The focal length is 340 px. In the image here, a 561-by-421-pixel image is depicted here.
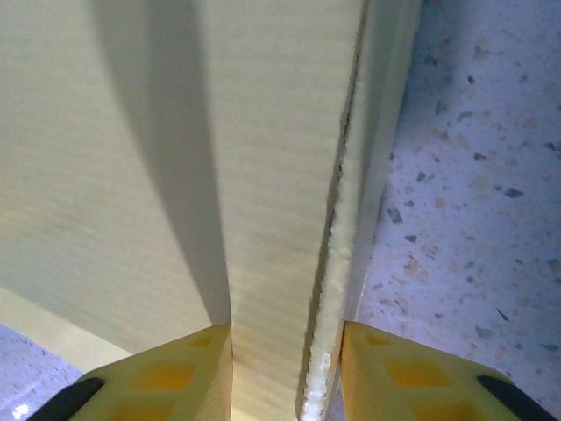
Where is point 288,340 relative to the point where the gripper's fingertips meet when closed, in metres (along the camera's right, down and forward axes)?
(0.000, -0.001, -0.003)

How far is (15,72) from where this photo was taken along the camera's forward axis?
118mm

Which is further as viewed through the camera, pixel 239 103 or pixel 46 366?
pixel 46 366

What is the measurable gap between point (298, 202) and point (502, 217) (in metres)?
0.05

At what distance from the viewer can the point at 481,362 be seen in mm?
95

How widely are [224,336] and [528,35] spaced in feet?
0.31

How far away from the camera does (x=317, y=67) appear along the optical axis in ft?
0.23

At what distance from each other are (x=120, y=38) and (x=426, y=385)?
0.391ft

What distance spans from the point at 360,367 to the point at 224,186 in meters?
0.05

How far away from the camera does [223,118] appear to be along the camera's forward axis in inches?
3.40

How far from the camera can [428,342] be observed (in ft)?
0.33

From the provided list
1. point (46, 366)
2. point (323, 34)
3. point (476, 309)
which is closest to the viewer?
point (323, 34)

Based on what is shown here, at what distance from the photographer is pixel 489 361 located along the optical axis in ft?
0.31

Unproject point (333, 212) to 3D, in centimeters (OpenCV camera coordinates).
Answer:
(1.1, 0.0, 7.6)

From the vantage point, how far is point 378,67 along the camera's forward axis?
7.1cm

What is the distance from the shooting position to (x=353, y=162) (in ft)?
0.24

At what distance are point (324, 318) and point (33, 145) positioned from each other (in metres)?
0.12

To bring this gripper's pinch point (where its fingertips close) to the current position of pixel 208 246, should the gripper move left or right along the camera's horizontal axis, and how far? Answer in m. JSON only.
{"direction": "left", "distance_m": 0.023}

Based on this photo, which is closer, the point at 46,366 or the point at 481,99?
the point at 481,99

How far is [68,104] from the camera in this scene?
0.373 feet

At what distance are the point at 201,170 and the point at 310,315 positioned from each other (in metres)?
0.05

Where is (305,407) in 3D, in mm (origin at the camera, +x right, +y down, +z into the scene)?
(7, 54, 95)

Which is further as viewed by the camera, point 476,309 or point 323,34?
point 476,309

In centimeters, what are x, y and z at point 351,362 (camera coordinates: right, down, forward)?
(1.6, 3.4, 7.8)

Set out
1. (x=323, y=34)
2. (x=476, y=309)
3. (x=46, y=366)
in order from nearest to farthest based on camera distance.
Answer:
(x=323, y=34) → (x=476, y=309) → (x=46, y=366)

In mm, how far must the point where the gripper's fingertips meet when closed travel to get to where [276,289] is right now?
16

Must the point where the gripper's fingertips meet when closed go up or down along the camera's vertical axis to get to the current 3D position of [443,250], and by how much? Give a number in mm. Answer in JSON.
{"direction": "up", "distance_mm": 25}
